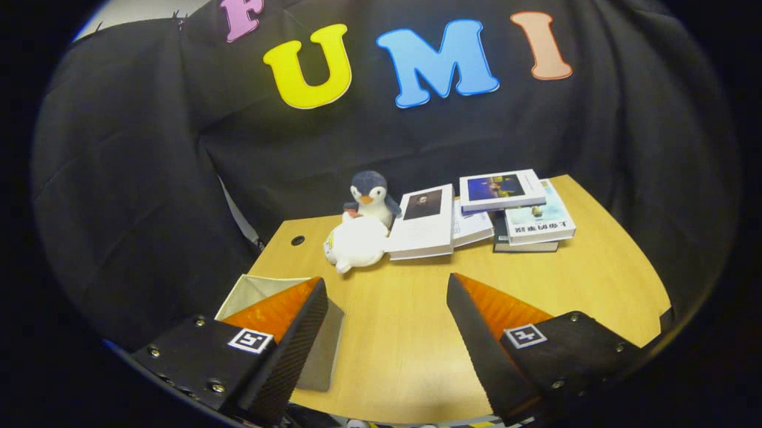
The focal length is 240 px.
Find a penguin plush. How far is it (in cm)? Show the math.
Pixel: (373, 205)
Endpoints: (351, 186), (399, 207)
Span in pixels = sqrt((399 - 351)^2 + (207 - 186)^2) = 52 px
Real span: about 15.7 cm
Depth = focal length * real span / span in pixels = 240 * 15.7 / 52 = 72.5 cm
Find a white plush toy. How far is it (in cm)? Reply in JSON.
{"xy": [353, 245], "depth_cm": 59.4}
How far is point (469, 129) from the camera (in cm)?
78.1
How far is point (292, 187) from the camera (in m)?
0.992
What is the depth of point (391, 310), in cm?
47.8
